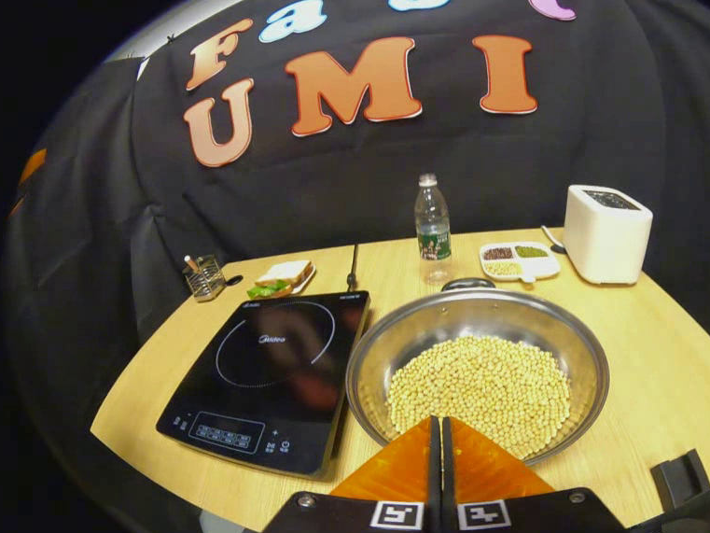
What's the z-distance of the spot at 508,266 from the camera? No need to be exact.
Approximately 20 in.
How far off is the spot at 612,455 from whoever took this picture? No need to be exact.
Approximately 6 in.
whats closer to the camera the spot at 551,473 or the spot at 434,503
The spot at 434,503.
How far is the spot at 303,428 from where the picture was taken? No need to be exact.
Approximately 10 in.
